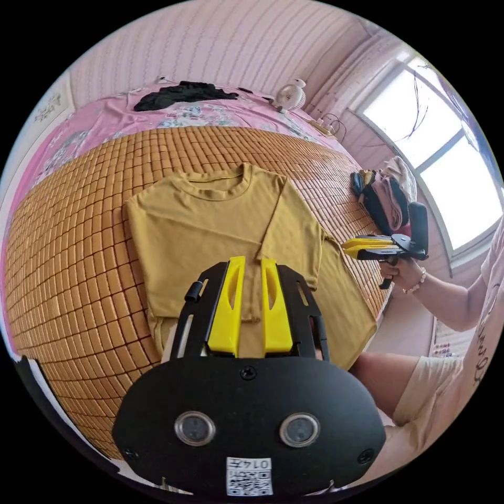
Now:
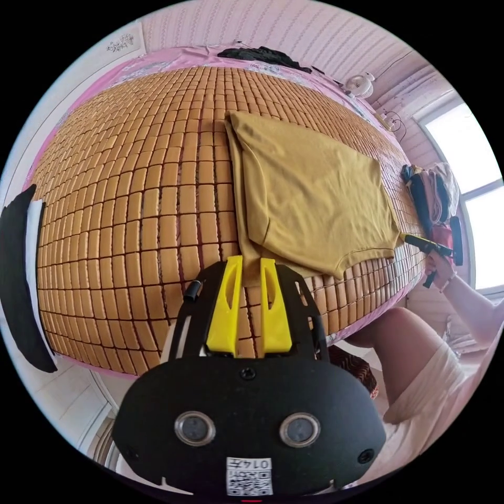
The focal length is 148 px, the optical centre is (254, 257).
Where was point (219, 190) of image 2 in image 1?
hidden
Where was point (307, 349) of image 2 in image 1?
on the gripper
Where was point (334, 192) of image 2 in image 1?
hidden
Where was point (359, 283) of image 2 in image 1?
hidden
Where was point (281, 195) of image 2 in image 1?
hidden
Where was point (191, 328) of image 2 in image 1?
on the gripper
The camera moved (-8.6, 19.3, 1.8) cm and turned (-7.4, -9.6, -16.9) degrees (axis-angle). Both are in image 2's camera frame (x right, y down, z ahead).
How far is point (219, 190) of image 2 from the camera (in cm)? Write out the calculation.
In image 1: hidden, so can't triangulate
Depth ≈ 18.7 cm
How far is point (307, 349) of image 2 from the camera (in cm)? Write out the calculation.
In image 1: it moves with the camera, so can't triangulate
Depth ≈ 5.8 cm
